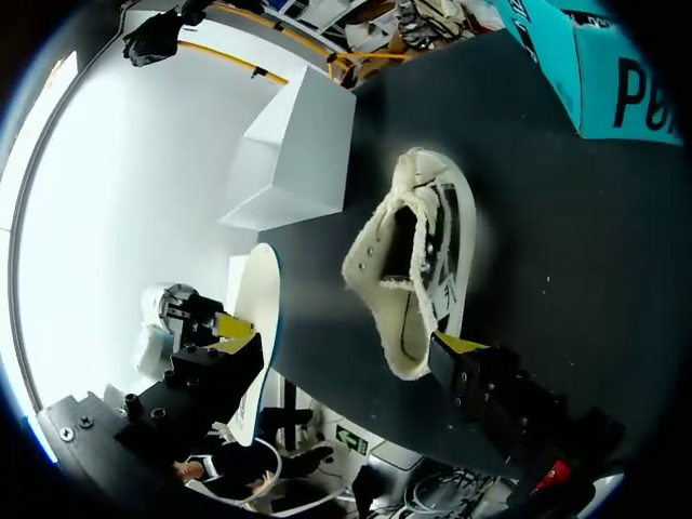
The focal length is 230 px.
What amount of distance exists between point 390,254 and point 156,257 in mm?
1446

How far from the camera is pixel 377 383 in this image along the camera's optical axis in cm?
28.7

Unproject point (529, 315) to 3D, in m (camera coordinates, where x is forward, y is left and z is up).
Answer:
(0.169, -0.183, -0.059)

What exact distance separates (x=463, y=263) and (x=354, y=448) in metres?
1.568

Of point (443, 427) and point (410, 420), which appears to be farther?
point (410, 420)

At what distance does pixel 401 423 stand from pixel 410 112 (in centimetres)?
47.6

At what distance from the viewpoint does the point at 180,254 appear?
3.770 feet

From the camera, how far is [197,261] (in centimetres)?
123.0

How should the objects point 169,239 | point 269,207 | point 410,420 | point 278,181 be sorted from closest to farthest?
point 410,420, point 278,181, point 269,207, point 169,239

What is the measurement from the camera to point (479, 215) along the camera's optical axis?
0.227m

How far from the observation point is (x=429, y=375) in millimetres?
235

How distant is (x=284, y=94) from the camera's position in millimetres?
427

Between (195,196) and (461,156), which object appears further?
(195,196)

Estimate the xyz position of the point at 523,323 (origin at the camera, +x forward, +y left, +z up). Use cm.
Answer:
(17.2, -17.9, -6.8)

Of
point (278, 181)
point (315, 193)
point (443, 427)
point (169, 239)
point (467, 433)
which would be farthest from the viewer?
point (169, 239)

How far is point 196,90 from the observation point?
1070 millimetres

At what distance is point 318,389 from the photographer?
0.375 meters

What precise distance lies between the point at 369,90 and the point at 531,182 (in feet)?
1.295

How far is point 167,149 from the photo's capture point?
3.343 feet

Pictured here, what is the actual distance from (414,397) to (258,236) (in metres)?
0.610

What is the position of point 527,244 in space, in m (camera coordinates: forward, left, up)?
(0.182, -0.186, 0.012)

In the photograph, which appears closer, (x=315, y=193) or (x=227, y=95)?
(x=315, y=193)

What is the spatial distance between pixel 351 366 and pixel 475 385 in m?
0.297
